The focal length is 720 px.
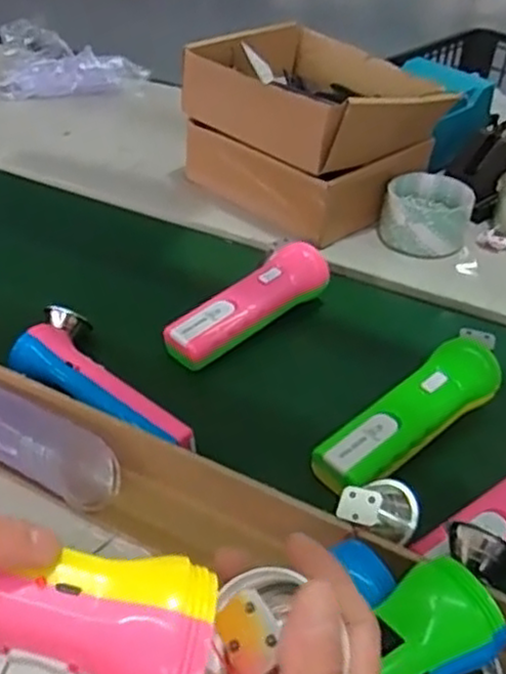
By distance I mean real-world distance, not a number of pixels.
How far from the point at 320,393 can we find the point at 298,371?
31 millimetres

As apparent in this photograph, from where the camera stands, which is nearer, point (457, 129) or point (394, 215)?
point (394, 215)

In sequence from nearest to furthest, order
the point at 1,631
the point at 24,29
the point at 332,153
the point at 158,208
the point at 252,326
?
the point at 1,631 → the point at 252,326 → the point at 332,153 → the point at 158,208 → the point at 24,29

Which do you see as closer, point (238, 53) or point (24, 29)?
point (238, 53)

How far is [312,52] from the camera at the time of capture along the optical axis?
2.859 ft

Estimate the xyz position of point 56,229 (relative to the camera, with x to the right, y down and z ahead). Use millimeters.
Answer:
(-212, -116, 764)

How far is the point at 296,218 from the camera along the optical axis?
738mm

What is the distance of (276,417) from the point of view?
0.547m

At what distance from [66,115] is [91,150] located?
125 mm

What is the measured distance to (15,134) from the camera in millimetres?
910

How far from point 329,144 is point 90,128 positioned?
42.4 centimetres

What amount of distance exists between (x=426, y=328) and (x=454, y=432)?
0.126m

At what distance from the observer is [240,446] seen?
528 mm

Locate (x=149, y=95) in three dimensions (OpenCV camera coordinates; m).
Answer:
(-0.155, -0.358, 1.064)

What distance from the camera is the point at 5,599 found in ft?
0.727

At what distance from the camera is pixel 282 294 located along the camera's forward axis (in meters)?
0.631

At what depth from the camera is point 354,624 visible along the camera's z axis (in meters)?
0.267

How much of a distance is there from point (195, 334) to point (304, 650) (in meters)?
0.378

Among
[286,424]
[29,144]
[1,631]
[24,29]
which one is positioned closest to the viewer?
[1,631]

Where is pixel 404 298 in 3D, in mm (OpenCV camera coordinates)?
(142, -36, 699)

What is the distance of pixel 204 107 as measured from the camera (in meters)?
0.778

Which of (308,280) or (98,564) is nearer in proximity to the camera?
(98,564)

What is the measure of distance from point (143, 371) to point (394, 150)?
0.353 meters
